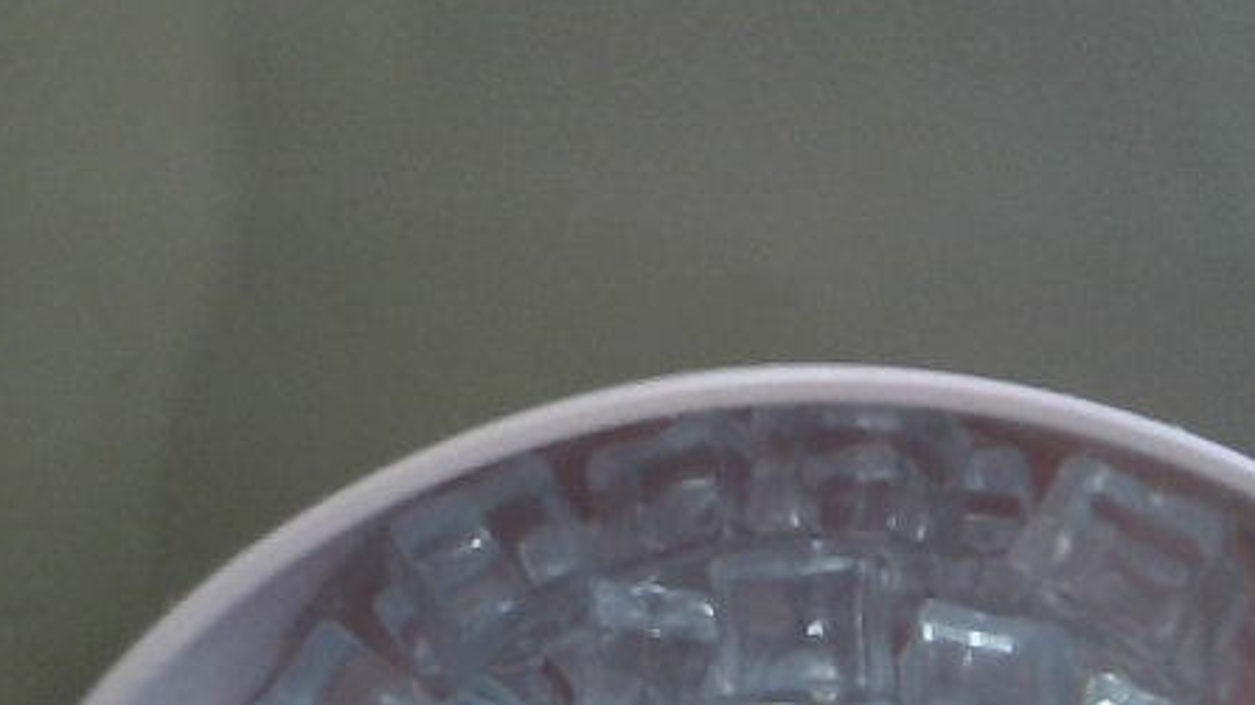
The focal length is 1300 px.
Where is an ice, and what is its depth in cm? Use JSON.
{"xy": [1124, 560], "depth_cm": 17.3}
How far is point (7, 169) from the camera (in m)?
0.23
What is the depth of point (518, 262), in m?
0.23
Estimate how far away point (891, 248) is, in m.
0.23
